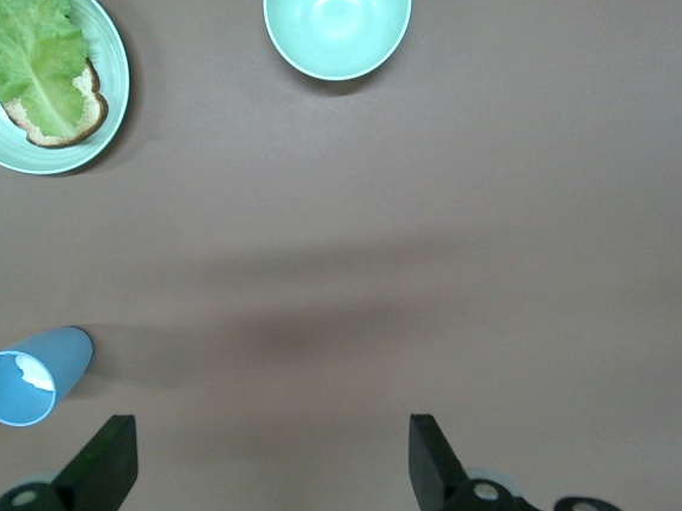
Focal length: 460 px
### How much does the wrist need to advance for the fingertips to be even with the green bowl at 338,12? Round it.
13 in

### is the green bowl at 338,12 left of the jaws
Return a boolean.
false

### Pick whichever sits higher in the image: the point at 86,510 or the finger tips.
the finger tips

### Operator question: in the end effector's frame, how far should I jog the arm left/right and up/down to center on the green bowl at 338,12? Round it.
2 in right and 11 in up

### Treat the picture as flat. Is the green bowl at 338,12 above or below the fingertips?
above

